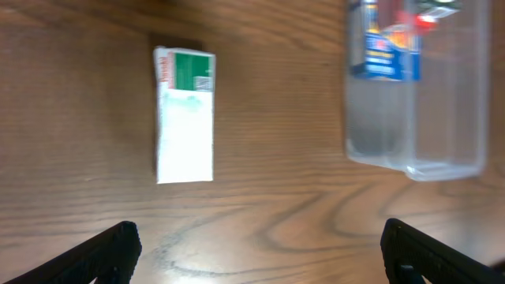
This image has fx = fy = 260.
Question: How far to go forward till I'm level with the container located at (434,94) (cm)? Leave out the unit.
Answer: 33.5

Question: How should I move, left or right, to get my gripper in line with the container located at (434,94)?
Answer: right

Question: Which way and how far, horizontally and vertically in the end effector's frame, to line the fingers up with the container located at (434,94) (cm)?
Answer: right: 29.2 / down: 3.9

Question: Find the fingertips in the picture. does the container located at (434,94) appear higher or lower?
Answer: higher

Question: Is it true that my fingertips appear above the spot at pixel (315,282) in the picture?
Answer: yes

